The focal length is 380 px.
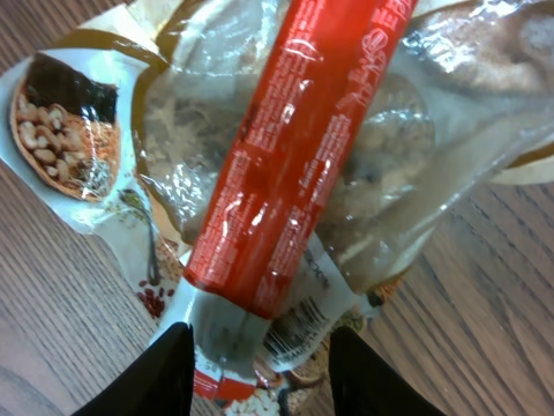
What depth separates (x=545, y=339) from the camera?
0.136 metres

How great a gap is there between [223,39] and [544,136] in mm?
97

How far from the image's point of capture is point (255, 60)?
114 mm

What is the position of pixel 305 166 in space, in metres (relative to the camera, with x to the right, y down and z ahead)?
(0.007, -0.010, 0.096)

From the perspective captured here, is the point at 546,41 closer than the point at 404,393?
No

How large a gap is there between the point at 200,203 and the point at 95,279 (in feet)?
0.245

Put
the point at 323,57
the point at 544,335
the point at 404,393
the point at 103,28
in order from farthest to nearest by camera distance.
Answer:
the point at 544,335 → the point at 103,28 → the point at 323,57 → the point at 404,393

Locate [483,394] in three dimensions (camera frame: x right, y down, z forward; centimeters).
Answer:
(7.6, 6.9, 14.0)

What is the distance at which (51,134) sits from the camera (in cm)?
11.1

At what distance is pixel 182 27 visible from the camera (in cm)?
11.2

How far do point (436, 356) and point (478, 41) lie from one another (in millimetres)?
107

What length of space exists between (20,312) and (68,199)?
7.5cm

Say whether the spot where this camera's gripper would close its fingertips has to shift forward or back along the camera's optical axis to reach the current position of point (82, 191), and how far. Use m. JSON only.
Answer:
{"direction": "forward", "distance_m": 0.022}

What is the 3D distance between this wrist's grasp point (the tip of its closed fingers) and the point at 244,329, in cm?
0.9

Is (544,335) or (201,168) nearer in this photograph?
(201,168)

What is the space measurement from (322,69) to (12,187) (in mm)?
137

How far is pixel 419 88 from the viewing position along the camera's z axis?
0.104m

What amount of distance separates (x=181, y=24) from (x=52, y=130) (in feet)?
0.167

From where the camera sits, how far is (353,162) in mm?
103

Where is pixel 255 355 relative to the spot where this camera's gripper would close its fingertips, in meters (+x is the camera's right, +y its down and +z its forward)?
(-0.003, 0.007, 0.011)

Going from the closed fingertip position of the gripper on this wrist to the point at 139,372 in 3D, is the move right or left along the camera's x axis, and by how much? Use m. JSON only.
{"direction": "left", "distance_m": 0.022}

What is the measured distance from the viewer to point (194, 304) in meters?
0.101

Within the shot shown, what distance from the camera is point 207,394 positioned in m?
0.110

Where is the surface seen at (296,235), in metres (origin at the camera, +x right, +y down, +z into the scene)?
(0.005, 0.007, 0.098)

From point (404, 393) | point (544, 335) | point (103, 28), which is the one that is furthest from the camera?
point (544, 335)

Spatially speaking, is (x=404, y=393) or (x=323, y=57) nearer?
(x=404, y=393)

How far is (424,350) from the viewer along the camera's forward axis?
0.140 metres
